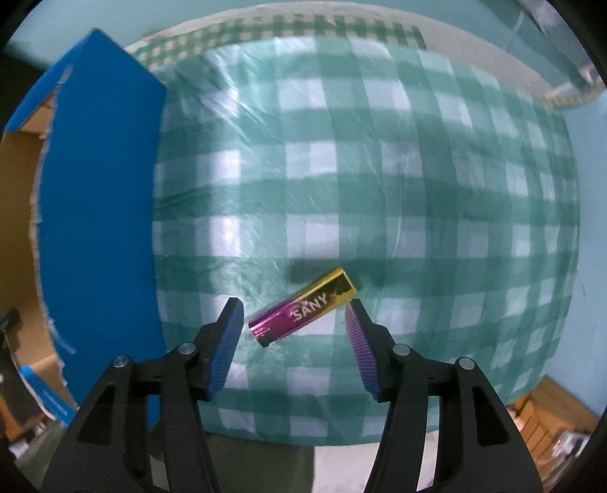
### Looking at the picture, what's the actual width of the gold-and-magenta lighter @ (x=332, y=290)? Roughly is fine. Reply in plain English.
The gold-and-magenta lighter @ (x=332, y=290) is approximately 22 mm in width.

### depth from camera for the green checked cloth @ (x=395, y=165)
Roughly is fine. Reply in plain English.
The green checked cloth @ (x=395, y=165) sits 152 mm from the camera.

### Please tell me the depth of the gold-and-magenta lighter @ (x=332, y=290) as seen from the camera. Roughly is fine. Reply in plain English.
The gold-and-magenta lighter @ (x=332, y=290) sits 150 mm from the camera.

